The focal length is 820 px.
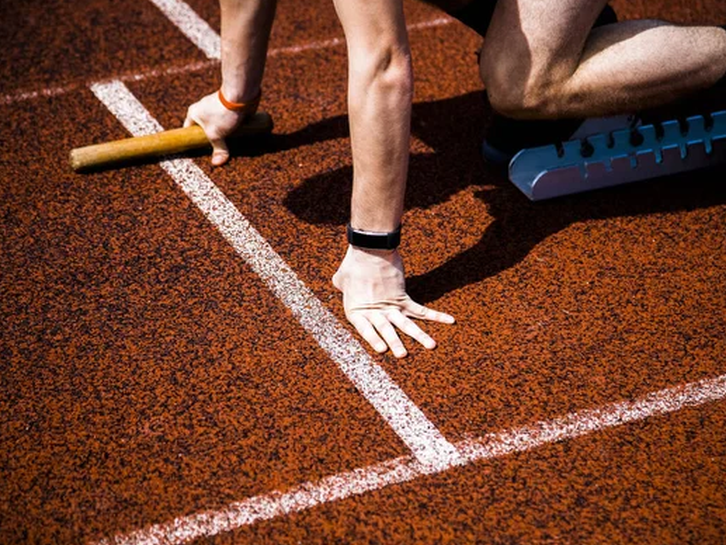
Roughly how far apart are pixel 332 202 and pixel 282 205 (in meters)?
0.18

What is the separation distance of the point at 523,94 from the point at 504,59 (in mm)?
132

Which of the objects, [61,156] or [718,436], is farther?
[61,156]

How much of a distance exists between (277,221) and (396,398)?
938 mm

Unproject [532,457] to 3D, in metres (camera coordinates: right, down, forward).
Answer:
(0.44, 0.47, 2.10)

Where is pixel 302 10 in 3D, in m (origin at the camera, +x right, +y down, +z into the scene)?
(-0.32, -1.38, 4.36)

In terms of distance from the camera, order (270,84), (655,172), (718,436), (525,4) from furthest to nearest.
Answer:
(270,84), (655,172), (525,4), (718,436)

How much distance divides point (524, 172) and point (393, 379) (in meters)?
1.10

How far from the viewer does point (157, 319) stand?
254cm

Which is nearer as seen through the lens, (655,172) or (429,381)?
(429,381)

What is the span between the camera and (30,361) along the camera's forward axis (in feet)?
7.87

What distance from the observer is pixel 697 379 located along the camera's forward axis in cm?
232

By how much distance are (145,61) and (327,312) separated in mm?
1963

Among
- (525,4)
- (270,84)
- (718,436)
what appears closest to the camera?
(718,436)

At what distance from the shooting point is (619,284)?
2.67 metres

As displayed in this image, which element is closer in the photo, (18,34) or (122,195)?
(122,195)

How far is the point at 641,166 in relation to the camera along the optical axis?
3.08 m

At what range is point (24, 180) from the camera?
3.14 meters

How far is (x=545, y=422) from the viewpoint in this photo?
2199 mm

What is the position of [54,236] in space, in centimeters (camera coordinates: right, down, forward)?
(-107, -12, 287)

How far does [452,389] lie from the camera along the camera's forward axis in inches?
90.2

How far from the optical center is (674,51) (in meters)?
2.68

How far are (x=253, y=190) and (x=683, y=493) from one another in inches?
71.5
